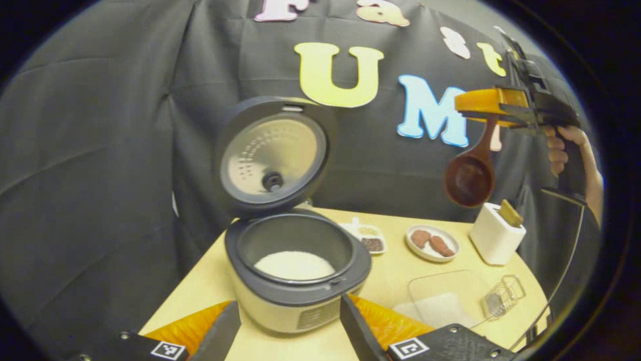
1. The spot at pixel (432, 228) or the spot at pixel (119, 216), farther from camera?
The spot at pixel (432, 228).
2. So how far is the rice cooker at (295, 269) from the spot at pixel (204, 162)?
68.1 centimeters.
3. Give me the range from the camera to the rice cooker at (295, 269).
41.5 centimeters.
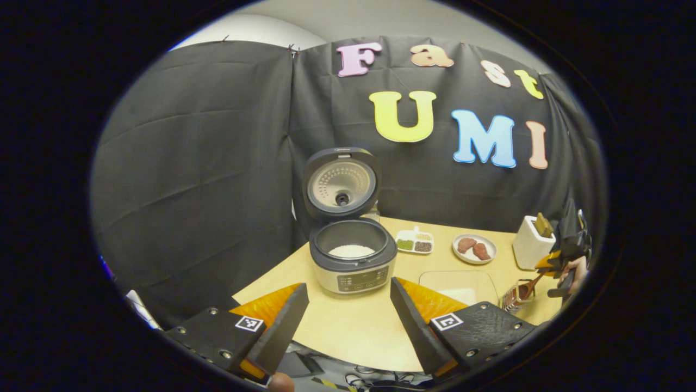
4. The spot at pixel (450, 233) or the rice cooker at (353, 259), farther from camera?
The spot at pixel (450, 233).
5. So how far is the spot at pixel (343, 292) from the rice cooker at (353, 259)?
11.9 centimeters.
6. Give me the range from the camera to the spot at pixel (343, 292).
41.7 centimeters.
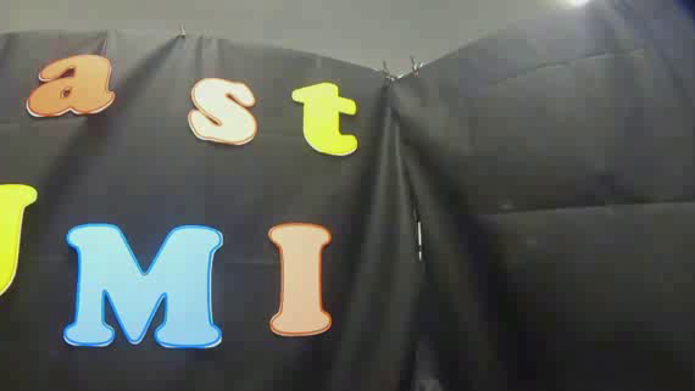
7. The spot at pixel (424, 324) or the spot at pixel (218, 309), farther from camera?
The spot at pixel (424, 324).
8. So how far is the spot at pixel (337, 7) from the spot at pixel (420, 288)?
134.2 centimeters.
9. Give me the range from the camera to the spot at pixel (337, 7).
158.1 centimeters.
